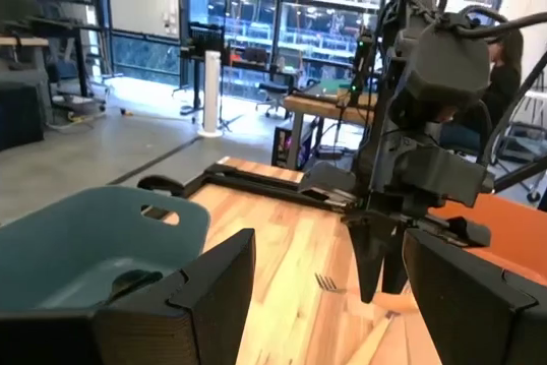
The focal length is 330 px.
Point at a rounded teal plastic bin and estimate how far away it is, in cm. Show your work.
Pixel: (49, 259)
Opposite edges: (64, 200), (105, 299)
Apparent span = sqrt((105 - 64)**2 + (299 - 200)**2) = 107 px
Real span ~ 13.7 cm
Depth = focal length * real span / apparent span = 330 * 13.7 / 107 = 42.3 cm
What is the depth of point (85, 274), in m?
0.44
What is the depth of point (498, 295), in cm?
6.3
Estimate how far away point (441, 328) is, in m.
0.08
